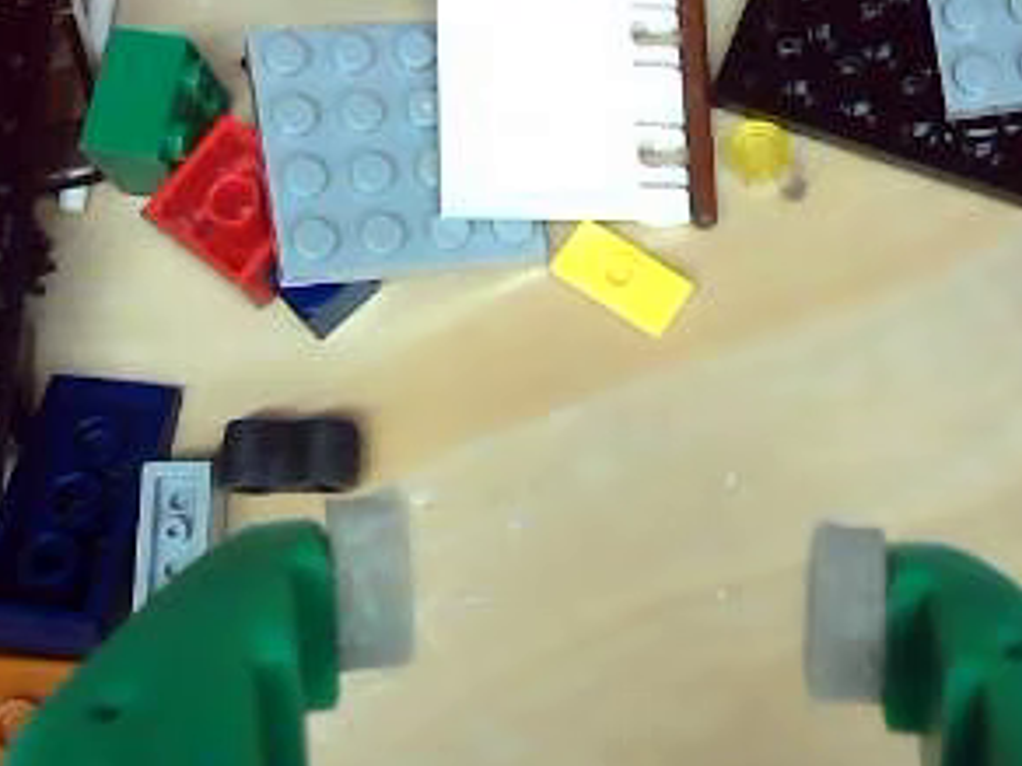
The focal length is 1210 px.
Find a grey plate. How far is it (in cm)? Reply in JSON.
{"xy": [358, 141], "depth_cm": 19.4}
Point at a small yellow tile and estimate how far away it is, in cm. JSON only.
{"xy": [621, 278], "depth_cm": 19.6}
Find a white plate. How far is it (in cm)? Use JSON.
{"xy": [561, 92], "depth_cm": 19.5}
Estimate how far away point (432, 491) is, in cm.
19.5
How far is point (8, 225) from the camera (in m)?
0.187
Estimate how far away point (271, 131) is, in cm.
19.3
